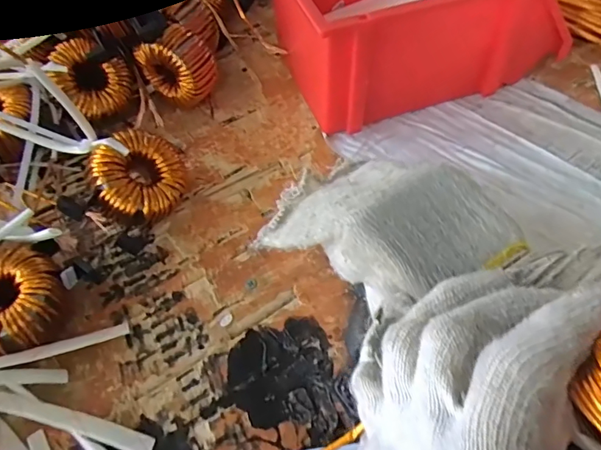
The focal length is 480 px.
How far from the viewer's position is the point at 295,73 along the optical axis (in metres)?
0.482

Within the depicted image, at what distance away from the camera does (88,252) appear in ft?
1.244

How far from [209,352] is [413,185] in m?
0.180

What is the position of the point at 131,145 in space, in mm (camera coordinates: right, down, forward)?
(-127, -60, 363)

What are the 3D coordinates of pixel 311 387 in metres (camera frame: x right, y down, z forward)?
(0.007, 0.107, 0.318)

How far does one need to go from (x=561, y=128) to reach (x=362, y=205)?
0.924ft

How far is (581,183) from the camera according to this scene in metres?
0.407

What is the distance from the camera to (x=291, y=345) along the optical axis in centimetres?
33.3

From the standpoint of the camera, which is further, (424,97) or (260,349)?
(424,97)

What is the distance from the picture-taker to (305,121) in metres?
0.458

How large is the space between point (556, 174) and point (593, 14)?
22.4cm

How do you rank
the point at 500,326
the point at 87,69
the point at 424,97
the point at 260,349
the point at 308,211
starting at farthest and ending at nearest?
1. the point at 424,97
2. the point at 87,69
3. the point at 260,349
4. the point at 308,211
5. the point at 500,326

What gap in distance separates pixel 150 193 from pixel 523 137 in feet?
1.074

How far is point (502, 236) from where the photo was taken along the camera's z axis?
243 mm

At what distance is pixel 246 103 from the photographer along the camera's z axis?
0.476 metres

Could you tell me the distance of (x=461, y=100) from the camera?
468mm

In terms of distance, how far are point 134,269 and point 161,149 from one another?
95mm

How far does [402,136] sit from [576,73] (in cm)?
20.9

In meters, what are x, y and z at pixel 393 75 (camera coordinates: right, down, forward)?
(0.079, -0.128, 0.409)

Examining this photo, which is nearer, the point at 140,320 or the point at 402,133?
the point at 140,320

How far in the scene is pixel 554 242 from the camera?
0.371 m

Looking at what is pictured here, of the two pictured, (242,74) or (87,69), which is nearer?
(87,69)

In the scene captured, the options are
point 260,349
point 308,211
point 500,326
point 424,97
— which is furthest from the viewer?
point 424,97
